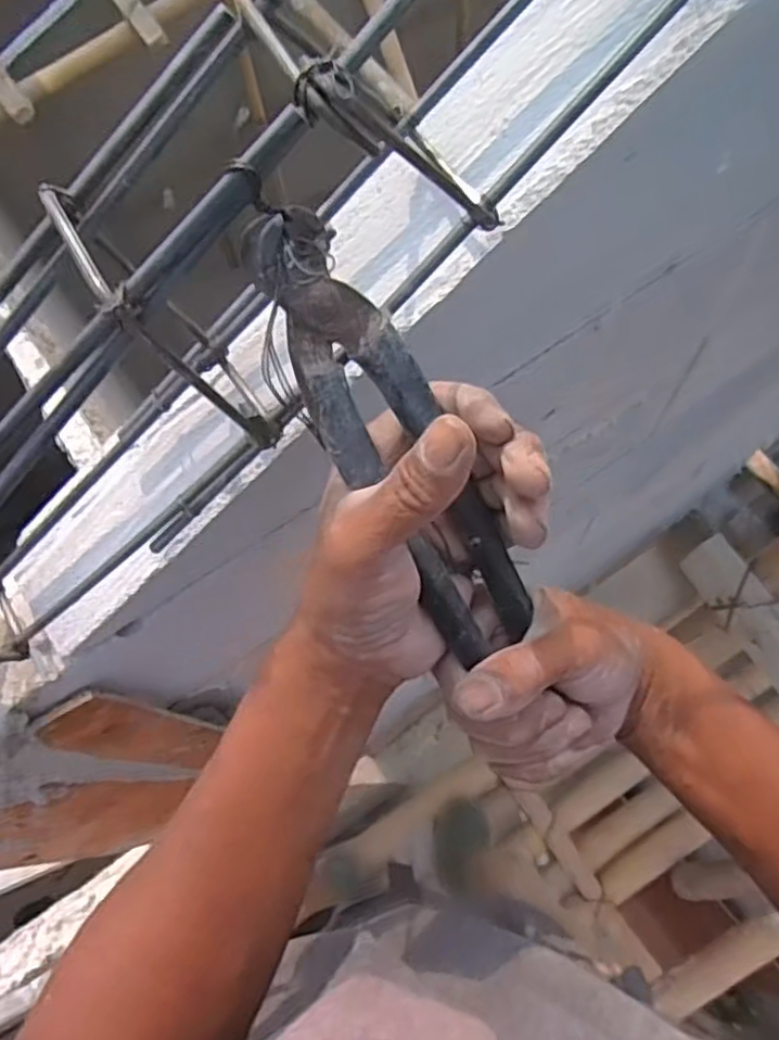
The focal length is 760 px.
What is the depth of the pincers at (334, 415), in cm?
30.1
